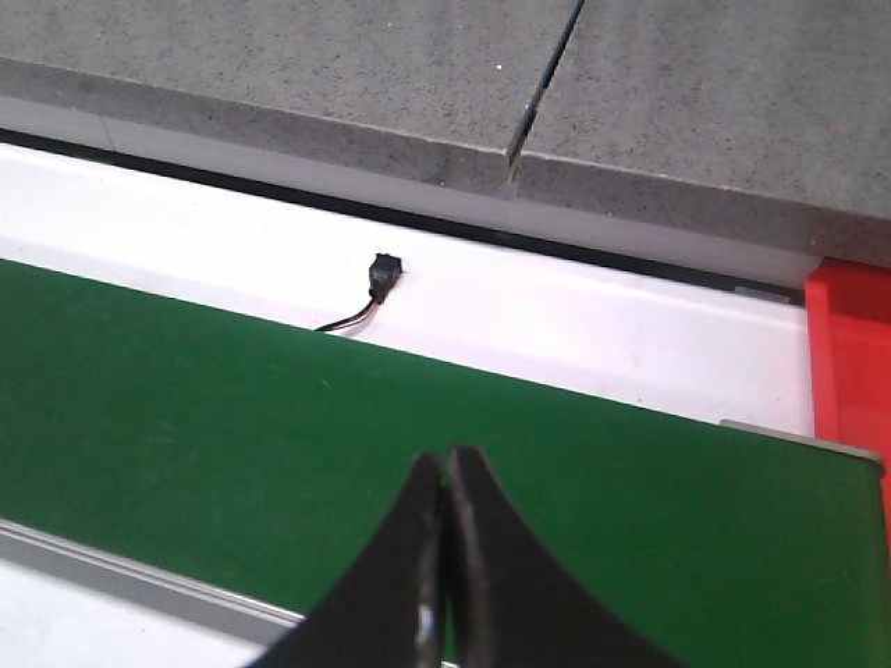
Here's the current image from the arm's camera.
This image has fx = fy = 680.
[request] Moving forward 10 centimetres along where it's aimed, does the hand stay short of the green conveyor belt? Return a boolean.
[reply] True
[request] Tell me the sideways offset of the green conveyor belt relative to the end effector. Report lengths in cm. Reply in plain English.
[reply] Measured sideways from the fingers, the position of the green conveyor belt is 11.4 centimetres left.
